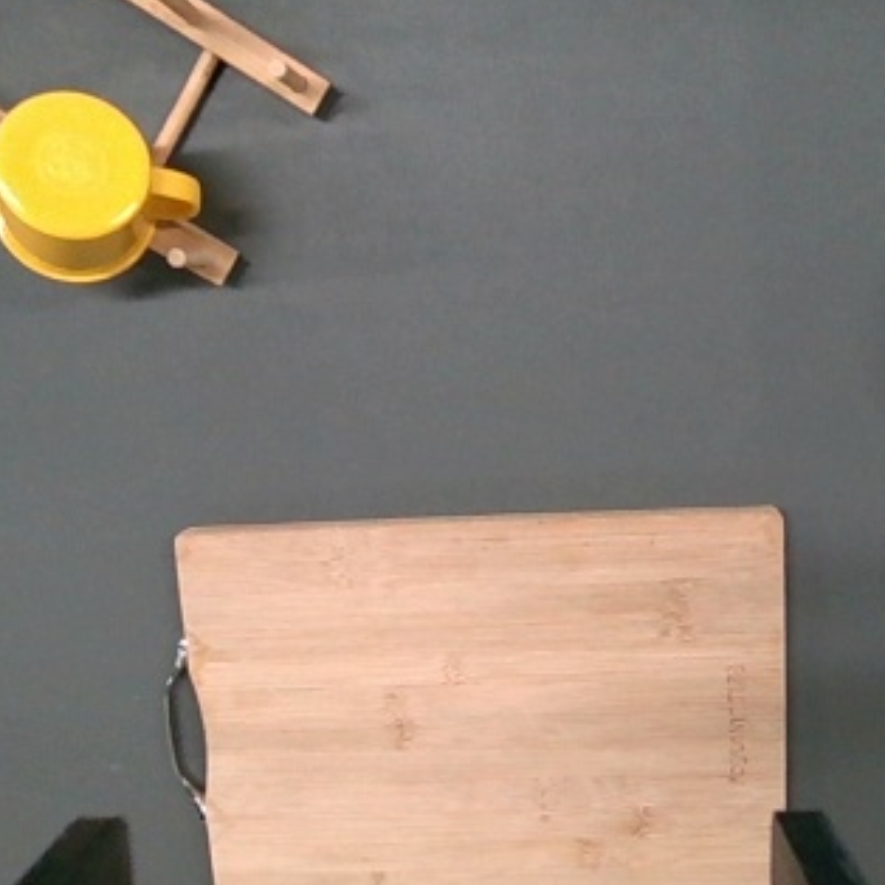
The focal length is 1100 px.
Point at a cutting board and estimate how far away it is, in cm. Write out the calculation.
Pixel: (480, 720)
Endpoints: (203, 730), (780, 713)
Apparent span = √((780 − 203)² + (730 − 713)²) = 577 px
True span ≈ 32.3 cm
Depth = focal length × true span / apparent span = 1100 × 32.3 / 577 = 61.6 cm
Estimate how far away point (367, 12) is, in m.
0.556
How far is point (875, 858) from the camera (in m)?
0.620
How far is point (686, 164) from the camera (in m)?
0.560
